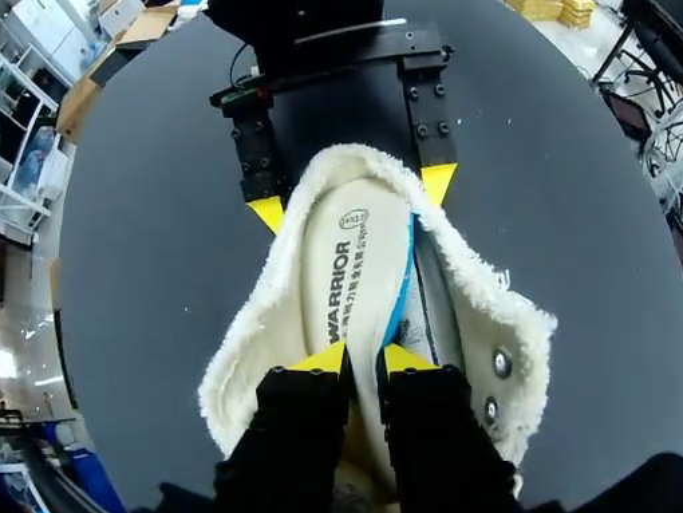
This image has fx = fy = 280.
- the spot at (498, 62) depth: 19 cm.
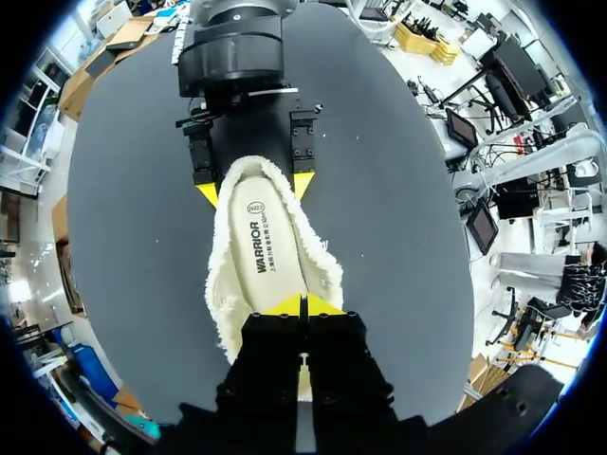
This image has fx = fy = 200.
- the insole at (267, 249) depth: 19 cm.
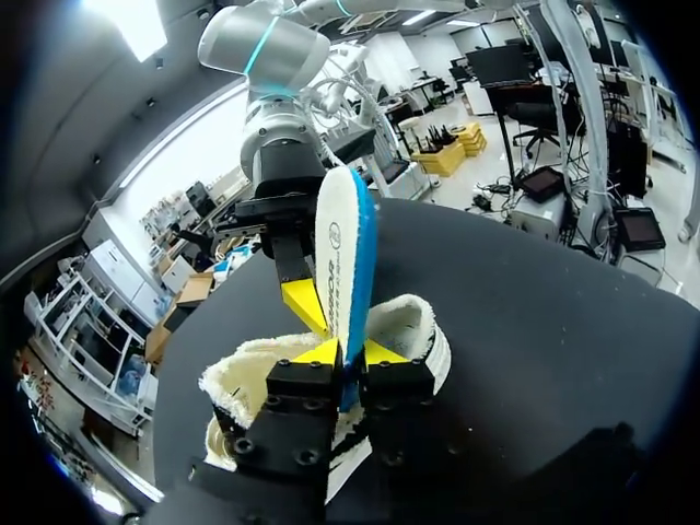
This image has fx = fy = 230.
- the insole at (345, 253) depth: 9 cm.
